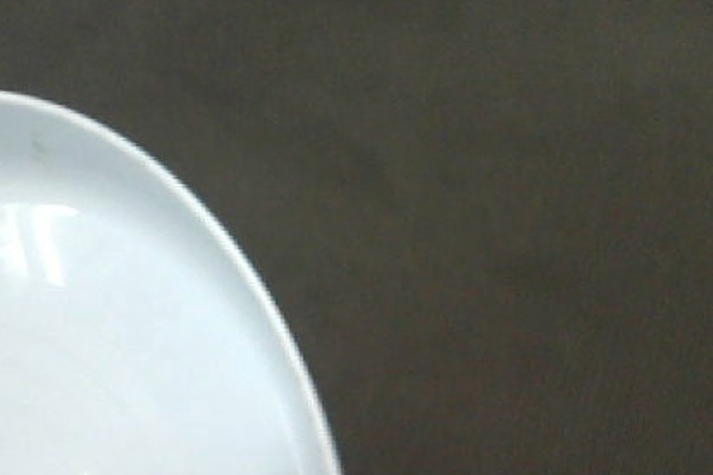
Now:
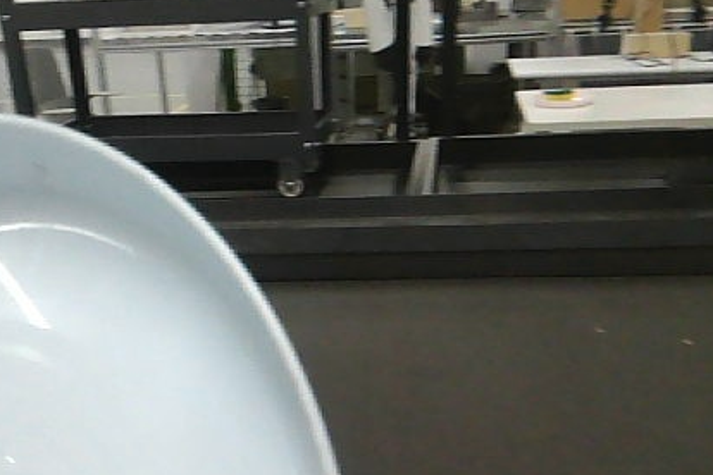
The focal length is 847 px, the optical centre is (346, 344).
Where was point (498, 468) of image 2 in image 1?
[507, 150]
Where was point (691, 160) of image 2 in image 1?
out of view
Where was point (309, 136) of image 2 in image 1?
out of view
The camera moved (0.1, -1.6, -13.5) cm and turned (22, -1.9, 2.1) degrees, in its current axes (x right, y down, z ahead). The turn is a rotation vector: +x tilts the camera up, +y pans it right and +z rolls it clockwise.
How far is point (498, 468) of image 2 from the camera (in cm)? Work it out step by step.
Match in image 1: (507, 150)
Lens distortion: small
Without the rotation = (507, 150) rotated by (-22, 1.9, -2.1) degrees = (533, 473)
Shift in x = 533 - 498 = 35 px
Pixels from centre = 533 - 346 = 187 px
Depth = (focal length * move right - pixels from centre * move ahead) / shift = (847 * 0.1 - 187 * (-13.5)) / 35 = (84.7 - (-2524.5)) / 35 = 2609.2 / 35 = 74.5 cm
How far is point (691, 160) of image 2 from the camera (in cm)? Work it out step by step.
Match in image 1: out of view, so can't triangulate
Depth by eye ~ 174.6 cm
